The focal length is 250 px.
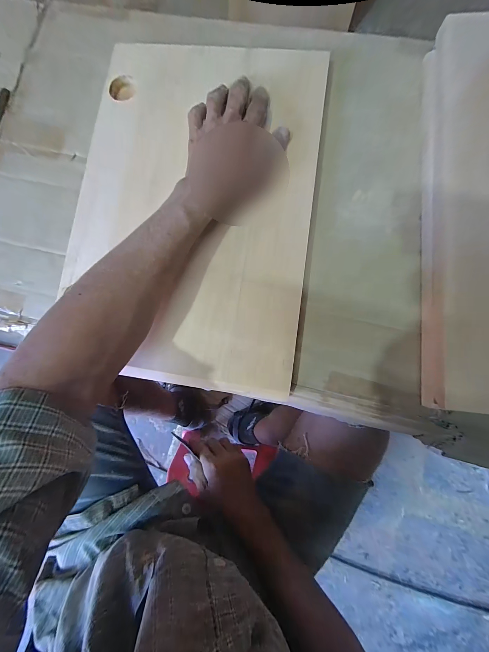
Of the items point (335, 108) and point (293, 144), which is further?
point (335, 108)

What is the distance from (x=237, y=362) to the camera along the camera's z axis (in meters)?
0.25

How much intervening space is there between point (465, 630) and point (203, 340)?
107.3 centimetres

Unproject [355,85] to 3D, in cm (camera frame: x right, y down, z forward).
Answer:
(13.5, -29.3, 29.9)

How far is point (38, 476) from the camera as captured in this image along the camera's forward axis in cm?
12.6

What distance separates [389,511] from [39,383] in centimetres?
88.3

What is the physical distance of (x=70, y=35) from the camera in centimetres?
32.6

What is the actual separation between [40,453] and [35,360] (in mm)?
59

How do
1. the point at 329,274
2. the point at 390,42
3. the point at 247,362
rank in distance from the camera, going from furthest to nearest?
1. the point at 390,42
2. the point at 329,274
3. the point at 247,362

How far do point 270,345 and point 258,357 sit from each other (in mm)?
18

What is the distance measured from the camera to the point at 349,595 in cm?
67.5

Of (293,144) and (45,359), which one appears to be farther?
(293,144)

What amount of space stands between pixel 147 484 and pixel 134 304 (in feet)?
1.07

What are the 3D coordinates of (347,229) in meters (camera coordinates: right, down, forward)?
(0.116, -0.109, 0.275)

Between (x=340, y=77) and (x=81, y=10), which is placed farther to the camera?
(x=81, y=10)

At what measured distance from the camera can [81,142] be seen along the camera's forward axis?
0.31 m

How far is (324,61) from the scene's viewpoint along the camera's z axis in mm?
283

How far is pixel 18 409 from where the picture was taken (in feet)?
0.47

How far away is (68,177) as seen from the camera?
1.003ft

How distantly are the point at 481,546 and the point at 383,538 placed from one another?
0.25 m

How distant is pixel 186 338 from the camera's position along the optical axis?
25.4 centimetres

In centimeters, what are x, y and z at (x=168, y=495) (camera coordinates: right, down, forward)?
(-10.4, 23.2, 33.7)

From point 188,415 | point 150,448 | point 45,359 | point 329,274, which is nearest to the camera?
point 45,359
